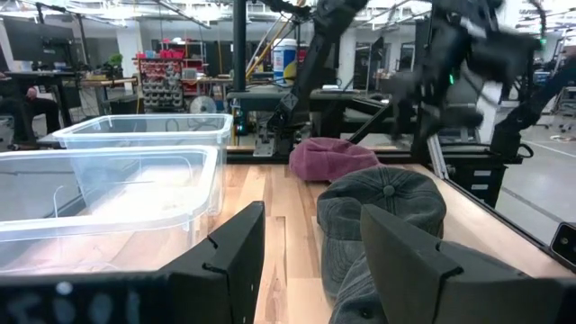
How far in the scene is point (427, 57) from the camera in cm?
47.5

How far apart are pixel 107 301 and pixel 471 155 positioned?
1.04m

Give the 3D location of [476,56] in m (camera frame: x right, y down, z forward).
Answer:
(0.283, -0.165, 0.439)

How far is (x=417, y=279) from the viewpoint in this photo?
7.0 cm

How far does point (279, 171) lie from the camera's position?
28.32 inches

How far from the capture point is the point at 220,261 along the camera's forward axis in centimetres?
6.2

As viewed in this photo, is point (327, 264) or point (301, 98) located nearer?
point (327, 264)

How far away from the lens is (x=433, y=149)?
2.422 feet

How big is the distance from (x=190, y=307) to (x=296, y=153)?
635 millimetres

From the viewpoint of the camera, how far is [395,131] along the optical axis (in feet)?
1.84

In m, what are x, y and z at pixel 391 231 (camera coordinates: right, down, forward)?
(0.028, 0.019, 0.082)

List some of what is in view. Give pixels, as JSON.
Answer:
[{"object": "caps", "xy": [383, 204]}]

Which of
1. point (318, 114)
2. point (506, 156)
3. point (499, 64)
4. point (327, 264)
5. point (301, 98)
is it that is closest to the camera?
point (327, 264)

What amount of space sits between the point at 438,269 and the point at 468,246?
1.441 feet

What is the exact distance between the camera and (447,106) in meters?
0.46

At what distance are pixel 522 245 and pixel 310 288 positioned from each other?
330 millimetres

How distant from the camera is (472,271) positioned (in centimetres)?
6.1

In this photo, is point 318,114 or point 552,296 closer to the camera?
point 552,296
